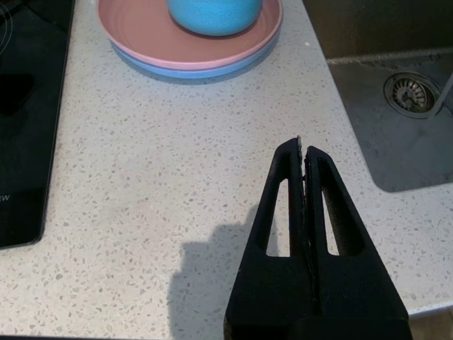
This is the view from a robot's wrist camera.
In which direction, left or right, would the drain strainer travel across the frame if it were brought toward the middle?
left

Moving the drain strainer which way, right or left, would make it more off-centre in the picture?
right

